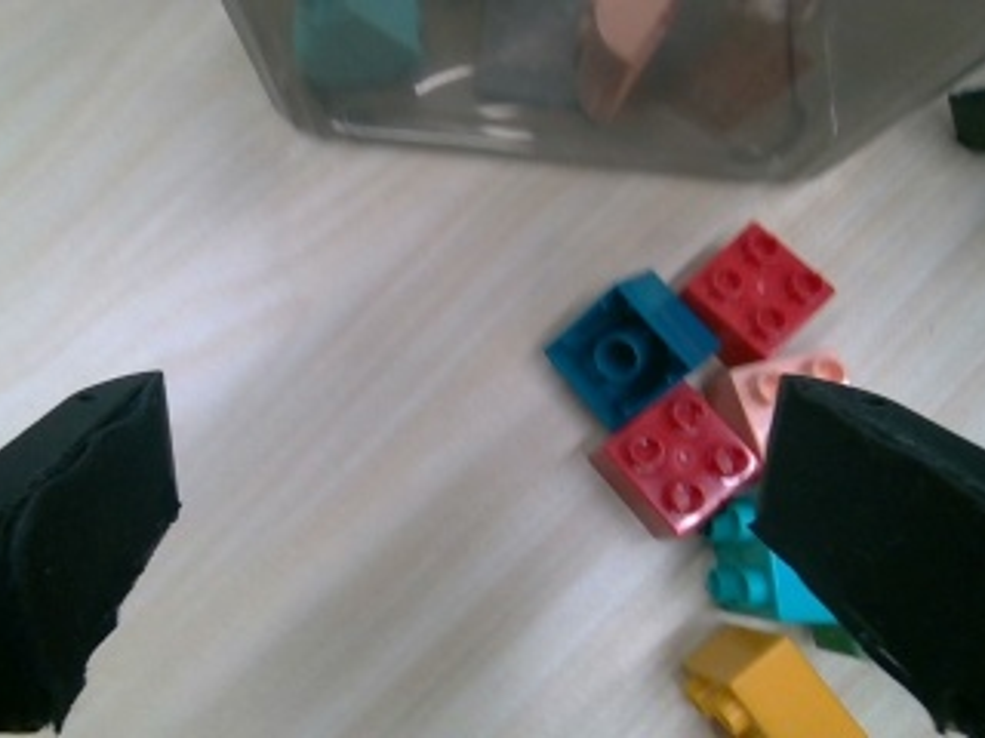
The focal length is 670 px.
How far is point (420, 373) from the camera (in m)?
0.210
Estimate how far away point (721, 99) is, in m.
0.181
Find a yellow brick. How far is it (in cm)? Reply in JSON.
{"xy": [752, 684], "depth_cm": 15.7}
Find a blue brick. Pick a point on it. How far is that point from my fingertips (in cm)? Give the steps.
Where the fingertips would meet: at (462, 413), depth ≈ 11.4 cm
Blue brick: at (635, 342), depth ≈ 18.6 cm
Ahead = object depth - fingertip depth = 18.6 - 11.4 = 7.2 cm
Right of the fingertips ≈ 5.4 cm
Down from the fingertips ≈ -1.5 cm
Straight-line distance = sqrt(ahead^2 + right^2 + down^2) = sqrt(7.2^2 + 5.4^2 + (-1.5)^2) = 9.1 cm
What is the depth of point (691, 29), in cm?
15.4
